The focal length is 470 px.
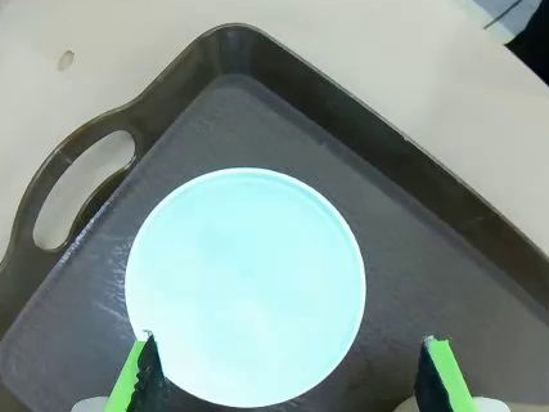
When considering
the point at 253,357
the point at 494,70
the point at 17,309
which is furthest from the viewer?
the point at 494,70

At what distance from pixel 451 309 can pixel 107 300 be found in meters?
0.209

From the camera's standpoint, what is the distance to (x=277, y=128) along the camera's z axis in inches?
11.25

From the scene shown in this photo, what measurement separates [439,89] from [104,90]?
230mm

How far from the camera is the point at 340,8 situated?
0.318 meters

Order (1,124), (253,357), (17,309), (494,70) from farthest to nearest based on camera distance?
(494,70) → (1,124) → (17,309) → (253,357)

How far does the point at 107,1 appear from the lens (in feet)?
0.970

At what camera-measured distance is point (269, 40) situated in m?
0.273

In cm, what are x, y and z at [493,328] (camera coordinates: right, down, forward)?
(14.4, 8.0, 27.7)

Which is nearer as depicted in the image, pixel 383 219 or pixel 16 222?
pixel 16 222

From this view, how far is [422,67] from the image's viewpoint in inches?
12.48

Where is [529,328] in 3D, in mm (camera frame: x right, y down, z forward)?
(175, 84, 281)

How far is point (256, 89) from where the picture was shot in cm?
28.9

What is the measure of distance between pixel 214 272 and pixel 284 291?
34 mm

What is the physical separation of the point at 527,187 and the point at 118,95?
29.2 centimetres

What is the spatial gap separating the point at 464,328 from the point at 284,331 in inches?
5.28

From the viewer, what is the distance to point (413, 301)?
0.273 m

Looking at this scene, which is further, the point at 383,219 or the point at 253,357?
the point at 383,219

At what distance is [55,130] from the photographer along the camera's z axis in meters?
0.272

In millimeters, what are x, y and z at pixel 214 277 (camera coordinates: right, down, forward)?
(-28, 33, 213)

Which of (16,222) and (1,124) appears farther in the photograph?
(1,124)

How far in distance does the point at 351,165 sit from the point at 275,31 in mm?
107

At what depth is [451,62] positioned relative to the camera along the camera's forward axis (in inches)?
12.67
